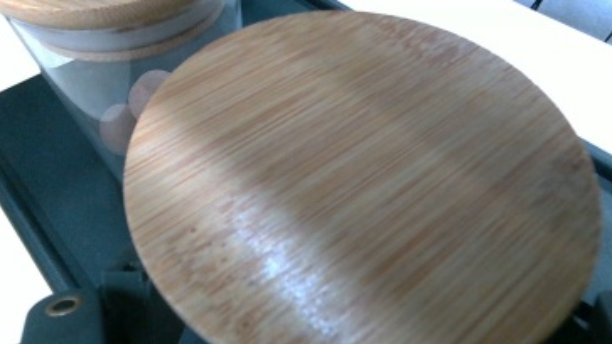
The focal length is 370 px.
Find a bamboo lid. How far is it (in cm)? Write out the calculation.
Pixel: (363, 203)
Edges: (125, 205), (599, 205)
Size in the image = 599 - 125 = 474 px
Real size ≈ 6.1 cm
Distance = focal length · real size / size in the image = 370 · 6.1 / 474 = 4.8 cm
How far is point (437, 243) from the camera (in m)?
0.043
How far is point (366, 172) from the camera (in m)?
0.049
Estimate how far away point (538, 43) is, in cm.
22.5
